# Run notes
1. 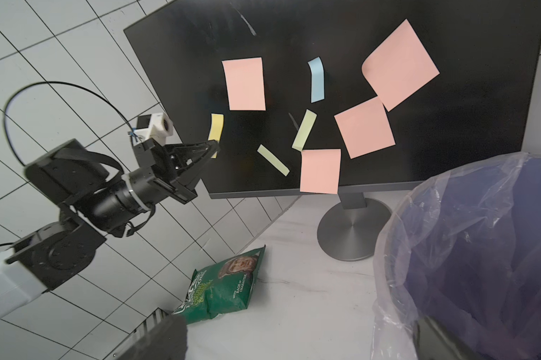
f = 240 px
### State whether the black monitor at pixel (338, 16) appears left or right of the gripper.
Right.

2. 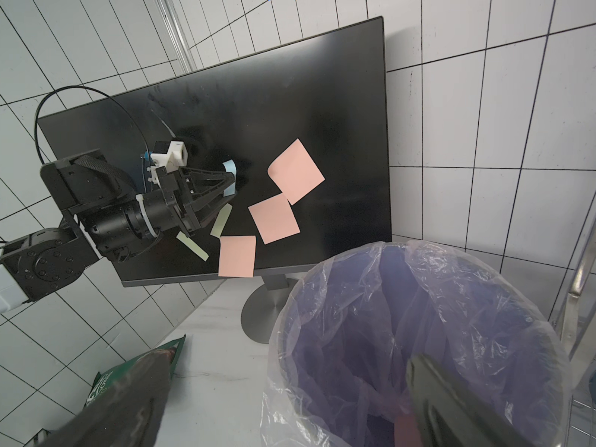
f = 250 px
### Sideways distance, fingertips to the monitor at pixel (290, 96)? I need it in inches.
0.1 inches left.

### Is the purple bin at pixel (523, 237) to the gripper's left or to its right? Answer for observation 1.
Right.

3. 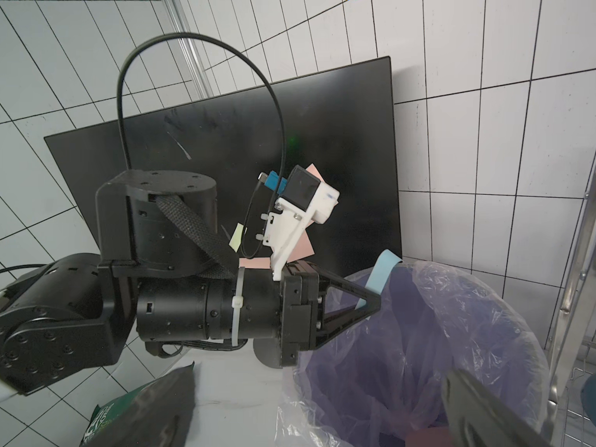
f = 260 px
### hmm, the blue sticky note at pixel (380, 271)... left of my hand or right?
Right.

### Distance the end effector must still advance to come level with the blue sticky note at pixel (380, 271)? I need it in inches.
5.1 inches.

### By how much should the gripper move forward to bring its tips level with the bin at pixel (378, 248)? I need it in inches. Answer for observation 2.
9.4 inches.

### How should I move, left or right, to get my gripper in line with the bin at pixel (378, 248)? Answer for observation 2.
Right.

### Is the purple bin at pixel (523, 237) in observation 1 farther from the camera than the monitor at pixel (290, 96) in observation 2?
No.

